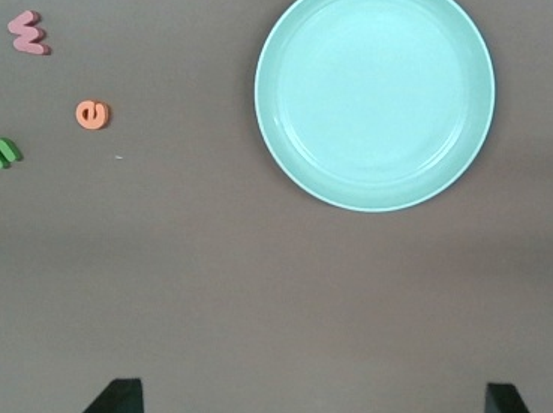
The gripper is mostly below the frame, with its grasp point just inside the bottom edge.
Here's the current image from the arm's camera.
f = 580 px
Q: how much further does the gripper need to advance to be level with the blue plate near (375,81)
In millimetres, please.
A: 345
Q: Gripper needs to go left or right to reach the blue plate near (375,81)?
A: right
